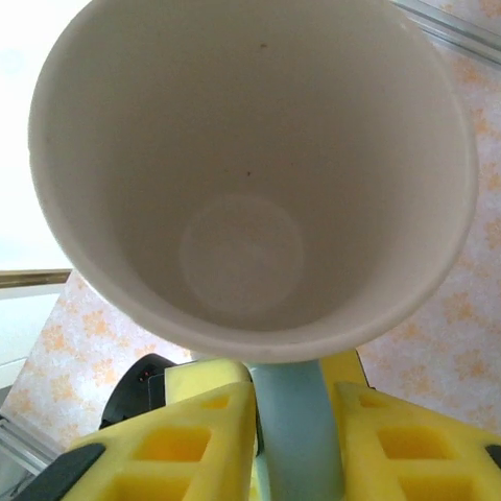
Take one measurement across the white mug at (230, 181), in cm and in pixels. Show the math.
Actual size ≈ 8.4 cm
Opposite edges: (34, 181), (476, 181)
Apparent size = 476 − 34 = 442 px
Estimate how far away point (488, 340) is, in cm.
67.3
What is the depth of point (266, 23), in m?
0.101
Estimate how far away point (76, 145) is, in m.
0.082
